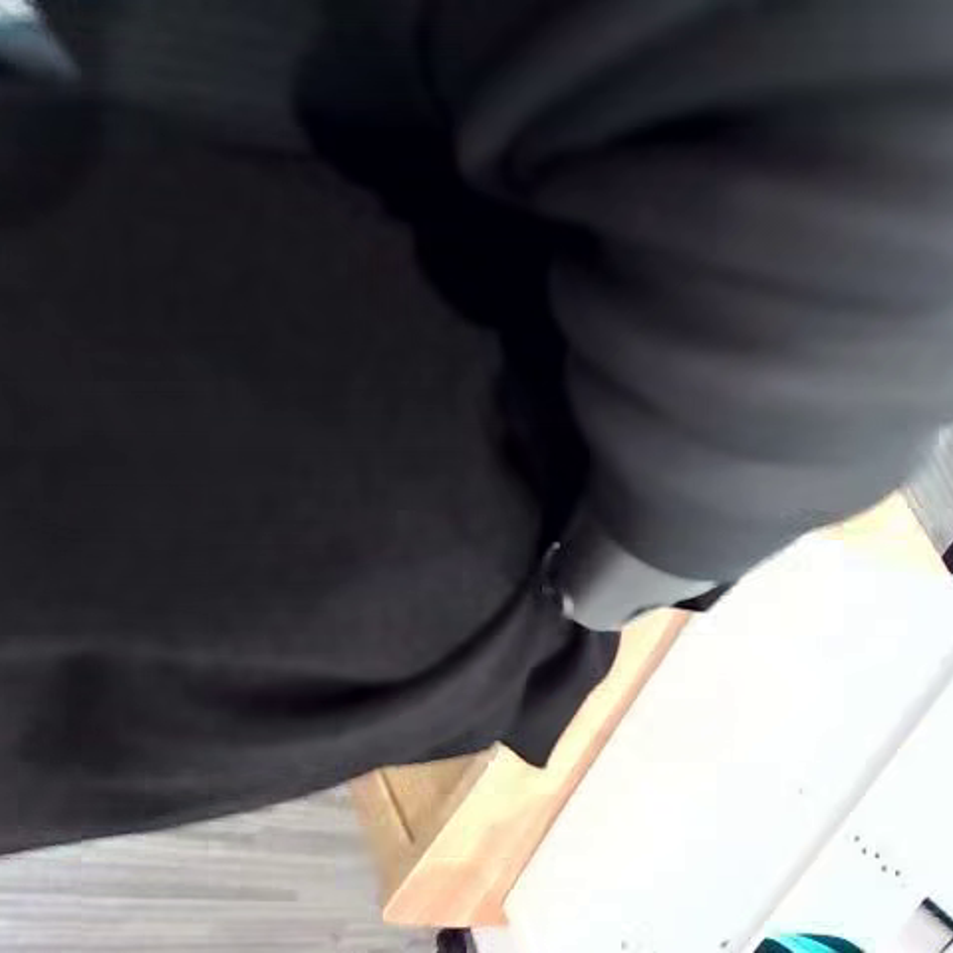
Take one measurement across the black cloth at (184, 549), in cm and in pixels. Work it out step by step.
Physical size ≈ 9.4 cm
Edges: (107, 108), (230, 810)
Apparent size = √((230 − 107)² + (810 − 108)²) = 713 px
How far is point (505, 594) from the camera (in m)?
0.080
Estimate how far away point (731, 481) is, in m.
0.062
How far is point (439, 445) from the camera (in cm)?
7.5
